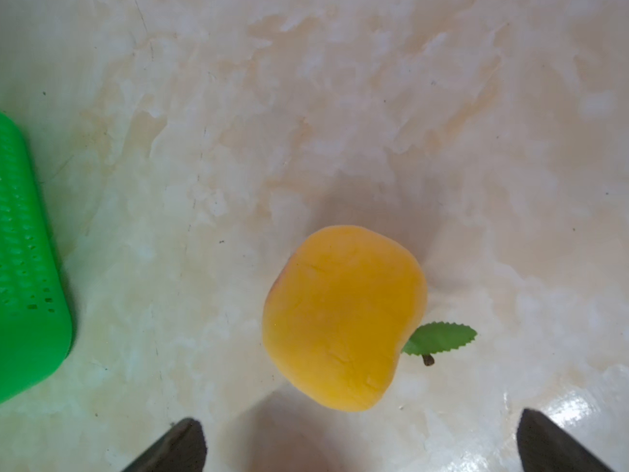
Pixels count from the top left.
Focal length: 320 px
[request] Width of the yellow peach at (x=347, y=296) greater than 10 cm?
A. No B. Yes
[reply] A. No
[request] For this image, determine the depth of the yellow peach at (x=347, y=296).
A. 4 cm B. 7 cm C. 24 cm D. 13 cm
[reply] D. 13 cm
